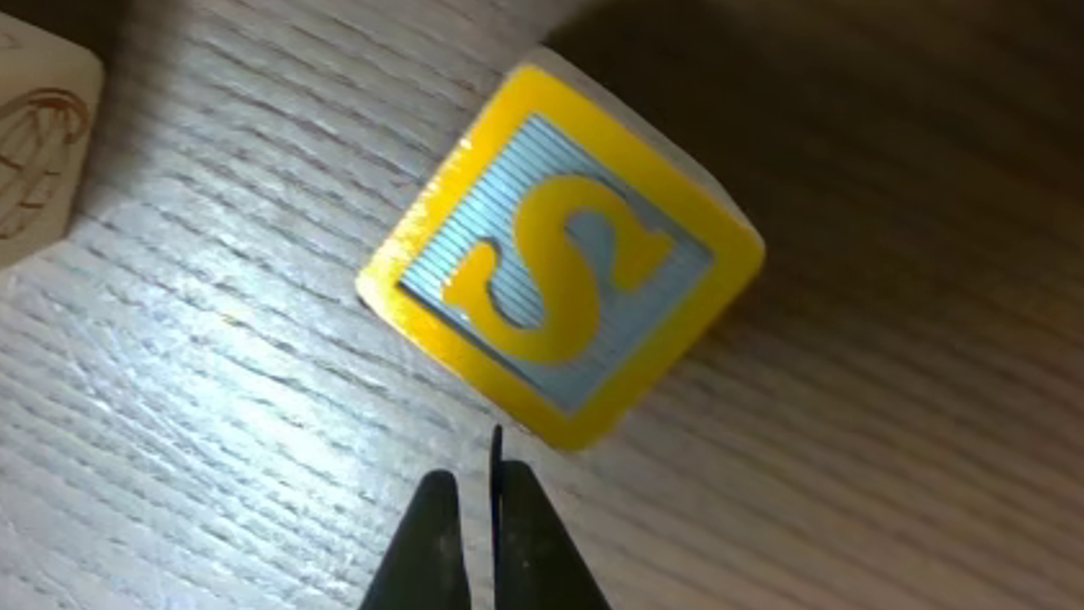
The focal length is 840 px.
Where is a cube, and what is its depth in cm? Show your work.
Location: (572, 250)
Edges: (444, 165), (681, 351)
Span in the image = sqrt((681 - 444)^2 + (351 - 165)^2) = 301 px
True span ≈ 3.0 cm
Distance from the camera = focal length * true span / span in the image = 840 * 3.0 / 301 = 8.4 cm
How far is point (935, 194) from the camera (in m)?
0.10
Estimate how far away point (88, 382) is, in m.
0.13
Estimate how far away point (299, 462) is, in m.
0.13
